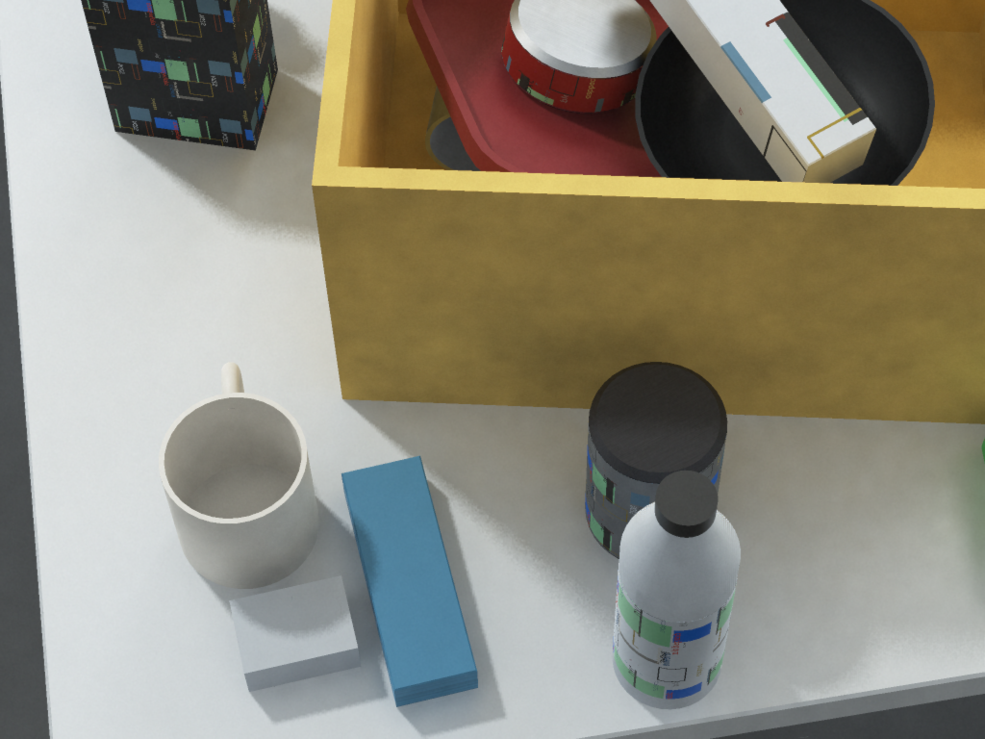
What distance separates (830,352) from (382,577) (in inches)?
10.99

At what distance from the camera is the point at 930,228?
3.906ft

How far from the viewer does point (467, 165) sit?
1.449m

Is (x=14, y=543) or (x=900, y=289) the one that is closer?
(x=900, y=289)

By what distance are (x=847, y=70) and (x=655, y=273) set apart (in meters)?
0.184

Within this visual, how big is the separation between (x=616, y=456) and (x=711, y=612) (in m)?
0.104

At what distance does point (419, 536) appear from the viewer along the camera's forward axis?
1.303m

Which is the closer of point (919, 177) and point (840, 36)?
point (840, 36)

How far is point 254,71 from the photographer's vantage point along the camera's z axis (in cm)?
143.2

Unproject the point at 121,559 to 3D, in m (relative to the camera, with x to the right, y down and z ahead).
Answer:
(-0.211, 0.108, 1.326)

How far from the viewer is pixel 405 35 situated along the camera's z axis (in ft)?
4.952

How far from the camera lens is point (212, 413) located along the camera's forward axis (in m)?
1.293

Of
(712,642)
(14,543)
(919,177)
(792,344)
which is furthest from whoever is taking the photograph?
(14,543)

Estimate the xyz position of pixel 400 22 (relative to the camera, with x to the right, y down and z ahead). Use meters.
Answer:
(-0.060, -0.225, 1.515)

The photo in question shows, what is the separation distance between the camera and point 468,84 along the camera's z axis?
1315mm

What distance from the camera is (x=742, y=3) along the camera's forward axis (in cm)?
126.9

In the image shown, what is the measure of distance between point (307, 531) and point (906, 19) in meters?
0.522

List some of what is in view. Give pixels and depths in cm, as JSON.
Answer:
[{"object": "bottle", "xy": [674, 594], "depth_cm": 115.4}, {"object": "block", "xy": [409, 581], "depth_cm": 128.9}]
